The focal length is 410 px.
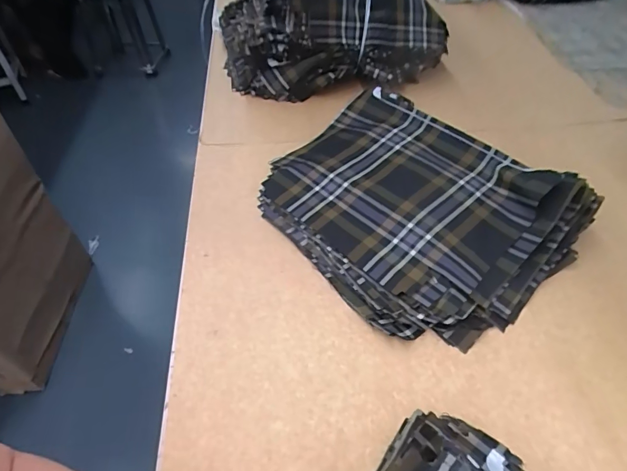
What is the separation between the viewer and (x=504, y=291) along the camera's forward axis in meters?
0.48

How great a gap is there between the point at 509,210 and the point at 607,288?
0.469ft

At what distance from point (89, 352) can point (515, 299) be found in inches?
47.63

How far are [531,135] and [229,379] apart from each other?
63.4cm

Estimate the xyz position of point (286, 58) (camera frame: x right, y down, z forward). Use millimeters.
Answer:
(-48, -317, 735)

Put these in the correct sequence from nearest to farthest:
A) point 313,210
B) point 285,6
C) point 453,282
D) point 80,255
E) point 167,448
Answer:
point 167,448
point 453,282
point 313,210
point 285,6
point 80,255

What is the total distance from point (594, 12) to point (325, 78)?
2.531 ft

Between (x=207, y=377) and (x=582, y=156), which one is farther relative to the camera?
(x=582, y=156)

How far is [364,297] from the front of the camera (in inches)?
18.76

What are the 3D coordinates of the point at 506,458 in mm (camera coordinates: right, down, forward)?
(152, 175, 322)

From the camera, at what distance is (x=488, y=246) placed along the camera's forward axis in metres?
0.50

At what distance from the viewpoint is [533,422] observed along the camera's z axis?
391 millimetres

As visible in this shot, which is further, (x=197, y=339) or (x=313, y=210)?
(x=313, y=210)

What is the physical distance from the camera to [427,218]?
0.52 m

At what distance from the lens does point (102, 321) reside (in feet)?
4.21

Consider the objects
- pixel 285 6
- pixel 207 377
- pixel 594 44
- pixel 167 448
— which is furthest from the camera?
pixel 594 44

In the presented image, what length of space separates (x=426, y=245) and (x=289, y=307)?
0.592 ft

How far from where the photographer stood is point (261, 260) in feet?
1.70

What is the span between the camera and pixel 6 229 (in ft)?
3.32

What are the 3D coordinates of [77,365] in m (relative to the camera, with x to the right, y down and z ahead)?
(-0.696, 0.384, 1.208)

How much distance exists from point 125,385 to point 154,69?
62.18 inches

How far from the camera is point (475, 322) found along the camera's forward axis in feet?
1.48

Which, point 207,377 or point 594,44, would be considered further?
point 594,44
